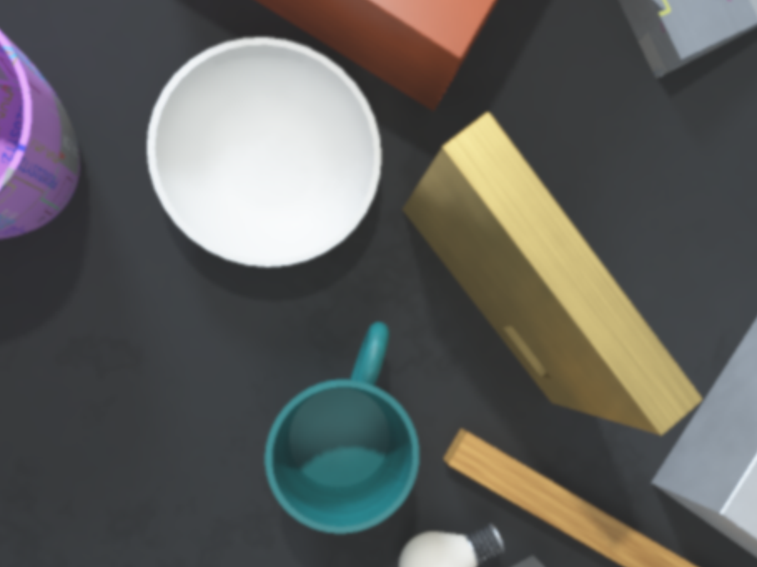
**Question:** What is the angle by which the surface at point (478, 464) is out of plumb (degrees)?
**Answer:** 90°

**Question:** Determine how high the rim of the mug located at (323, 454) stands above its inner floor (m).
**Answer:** 0.060 m

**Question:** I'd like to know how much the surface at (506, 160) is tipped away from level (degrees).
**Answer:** 0°

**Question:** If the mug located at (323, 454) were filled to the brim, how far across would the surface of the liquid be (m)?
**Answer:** 0.065 m

